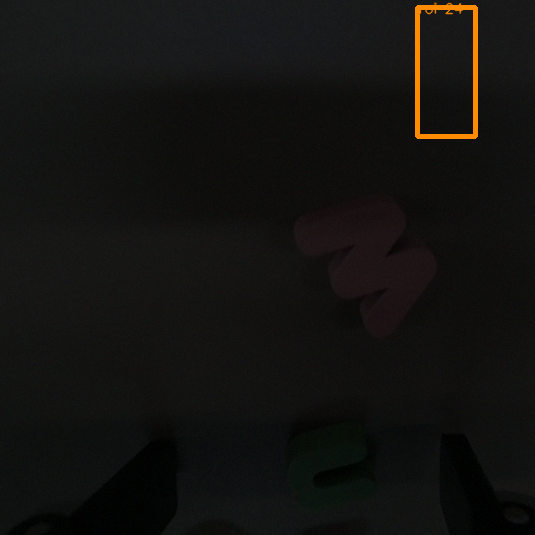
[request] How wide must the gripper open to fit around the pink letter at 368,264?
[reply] 0.032 m
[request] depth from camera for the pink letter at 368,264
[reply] 0.120 m
